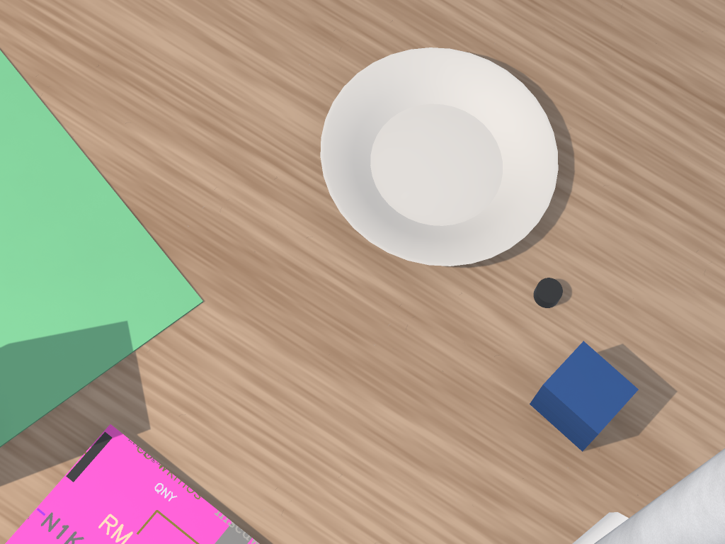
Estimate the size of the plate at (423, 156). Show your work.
Physical size ≈ 17.2 cm
Endpoints: (321, 156), (557, 156)
Apparent size = 557 - 321 = 236 px
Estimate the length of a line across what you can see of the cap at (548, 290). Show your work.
Physical size ≈ 2.2 cm
Endpoints: (540, 306), (555, 279)
Apparent size = √((555 - 540)² + (306 - 279)²) = 31 px
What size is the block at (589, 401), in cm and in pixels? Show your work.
Physical size ≈ 4.8 cm
Endpoints: (555, 371), (610, 420)
Apparent size = √((610 - 555)² + (420 - 371)²) = 74 px
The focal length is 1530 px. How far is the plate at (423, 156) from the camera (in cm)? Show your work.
Distance from the camera = focal length × physical size / apparent size = 1530 × 17.2 / 236 = 111.5 cm
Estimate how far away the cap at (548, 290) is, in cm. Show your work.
Distance from the camera = focal length × physical size / apparent size = 1530 × 2.2 / 31 = 108.6 cm
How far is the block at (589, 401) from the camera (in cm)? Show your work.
Distance from the camera = focal length × physical size / apparent size = 1530 × 4.8 / 74 = 99.2 cm
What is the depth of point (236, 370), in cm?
105.7
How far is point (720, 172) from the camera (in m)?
1.142
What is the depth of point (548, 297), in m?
1.082
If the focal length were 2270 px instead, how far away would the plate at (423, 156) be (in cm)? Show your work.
Distance from the camera = focal length × physical size / apparent size = 2270 × 17.2 / 236 = 165.4 cm
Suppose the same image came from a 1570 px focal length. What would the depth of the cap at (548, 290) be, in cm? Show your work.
Distance from the camera = focal length × physical size / apparent size = 1570 × 2.2 / 31 = 111.4 cm
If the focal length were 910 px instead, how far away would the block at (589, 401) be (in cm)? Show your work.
Distance from the camera = focal length × physical size / apparent size = 910 × 4.8 / 74 = 59.0 cm
